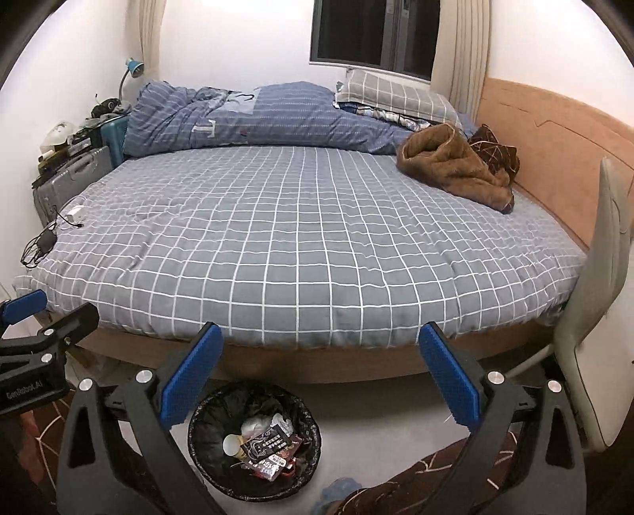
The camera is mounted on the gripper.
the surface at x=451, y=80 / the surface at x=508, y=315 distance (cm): 144.3
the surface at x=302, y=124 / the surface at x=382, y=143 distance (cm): 37.4
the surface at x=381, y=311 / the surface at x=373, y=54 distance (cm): 155.1
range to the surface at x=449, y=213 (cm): 59.2
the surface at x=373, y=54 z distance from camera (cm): 109.4
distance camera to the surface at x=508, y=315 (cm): 37.0
